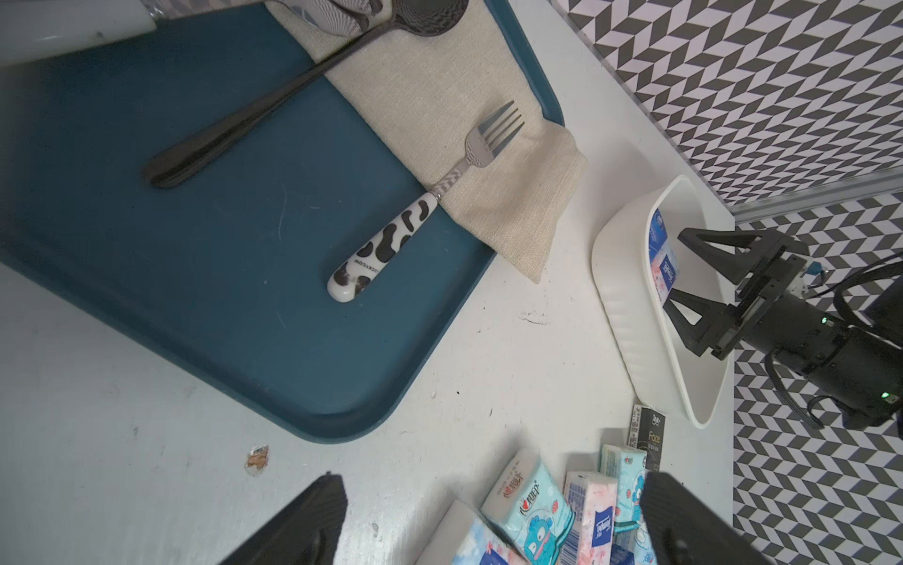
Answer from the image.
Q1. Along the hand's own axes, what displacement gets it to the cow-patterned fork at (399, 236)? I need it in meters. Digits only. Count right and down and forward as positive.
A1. -0.043, -0.034, 0.120

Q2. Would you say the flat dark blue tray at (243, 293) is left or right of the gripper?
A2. left

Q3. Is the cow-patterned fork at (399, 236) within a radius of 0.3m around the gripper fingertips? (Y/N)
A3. Y

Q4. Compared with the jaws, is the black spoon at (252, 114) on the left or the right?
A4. left

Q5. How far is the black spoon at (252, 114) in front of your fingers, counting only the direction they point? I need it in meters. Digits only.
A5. 0.110

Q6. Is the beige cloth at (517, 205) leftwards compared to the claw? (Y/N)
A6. N

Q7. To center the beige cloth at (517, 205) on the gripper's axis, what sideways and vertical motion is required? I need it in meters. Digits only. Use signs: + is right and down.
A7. 0.034, -0.039

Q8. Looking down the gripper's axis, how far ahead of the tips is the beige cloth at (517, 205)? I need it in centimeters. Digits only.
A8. 17.7

